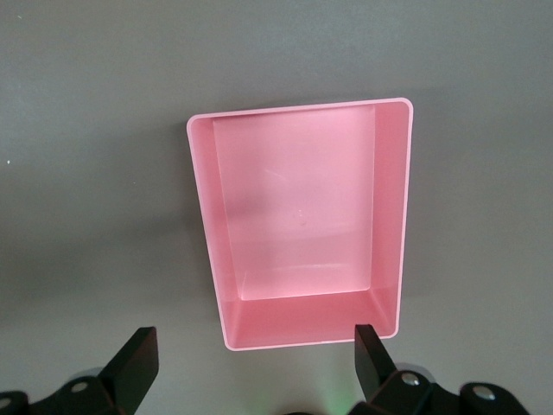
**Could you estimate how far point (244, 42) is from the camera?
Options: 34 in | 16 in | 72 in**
16 in

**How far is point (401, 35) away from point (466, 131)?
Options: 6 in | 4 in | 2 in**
6 in

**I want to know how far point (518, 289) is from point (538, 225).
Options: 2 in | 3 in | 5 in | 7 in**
5 in

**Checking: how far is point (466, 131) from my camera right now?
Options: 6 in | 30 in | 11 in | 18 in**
18 in

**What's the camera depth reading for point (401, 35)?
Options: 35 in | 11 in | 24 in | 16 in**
16 in

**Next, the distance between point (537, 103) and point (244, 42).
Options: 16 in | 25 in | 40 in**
16 in

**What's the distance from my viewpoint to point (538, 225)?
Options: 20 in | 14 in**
20 in

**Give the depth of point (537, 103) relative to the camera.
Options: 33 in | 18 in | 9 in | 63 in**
18 in

